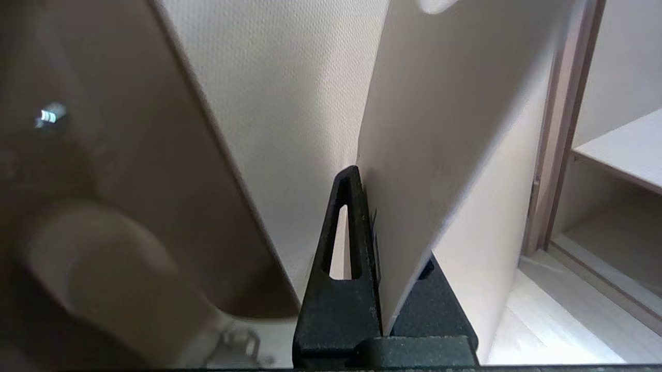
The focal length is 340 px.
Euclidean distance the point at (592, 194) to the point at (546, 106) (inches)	16
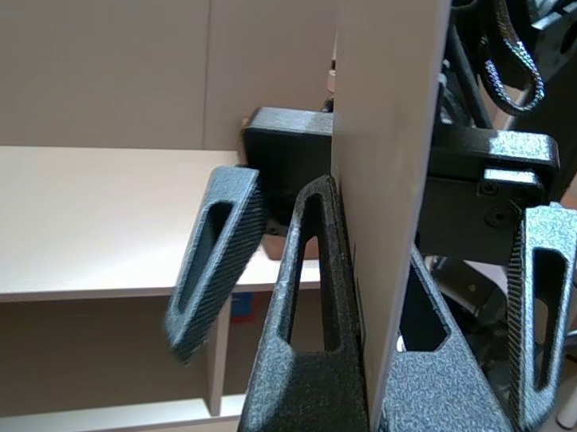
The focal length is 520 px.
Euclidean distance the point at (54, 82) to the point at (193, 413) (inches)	29
